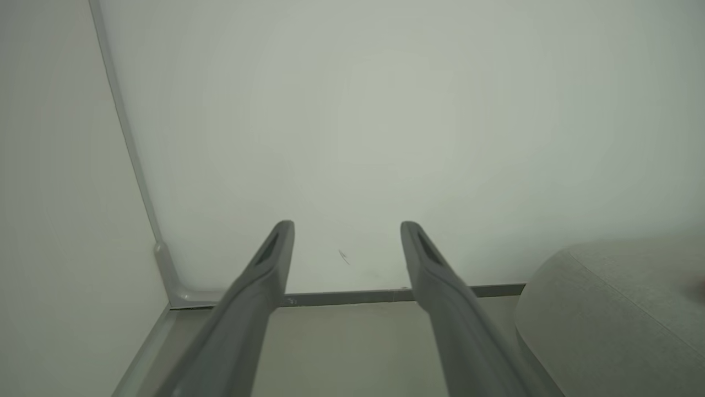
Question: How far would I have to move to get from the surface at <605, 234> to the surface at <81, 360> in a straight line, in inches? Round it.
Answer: around 54 inches

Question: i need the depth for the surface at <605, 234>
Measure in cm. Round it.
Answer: around 84 centimeters

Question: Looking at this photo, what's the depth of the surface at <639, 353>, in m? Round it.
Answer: around 0.37 meters

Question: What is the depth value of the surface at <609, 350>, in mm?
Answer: around 412 millimeters

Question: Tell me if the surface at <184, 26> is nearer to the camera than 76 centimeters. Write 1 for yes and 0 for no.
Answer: 1

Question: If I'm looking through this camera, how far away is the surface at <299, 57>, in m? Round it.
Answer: around 0.59 meters

